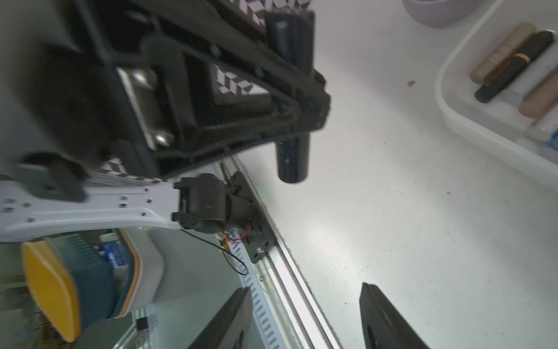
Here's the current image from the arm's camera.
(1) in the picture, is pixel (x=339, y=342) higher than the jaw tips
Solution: No.
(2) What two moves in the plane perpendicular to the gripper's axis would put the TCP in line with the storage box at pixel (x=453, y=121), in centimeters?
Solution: 17.2 cm right / 4.8 cm up.
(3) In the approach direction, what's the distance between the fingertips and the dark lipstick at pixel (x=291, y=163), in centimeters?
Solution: ~4.3 cm.
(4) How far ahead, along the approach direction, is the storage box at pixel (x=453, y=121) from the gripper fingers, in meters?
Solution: ~0.160 m.
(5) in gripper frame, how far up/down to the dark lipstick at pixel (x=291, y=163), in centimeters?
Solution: 4.7 cm up.
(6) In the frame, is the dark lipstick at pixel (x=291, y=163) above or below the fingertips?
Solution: Above.
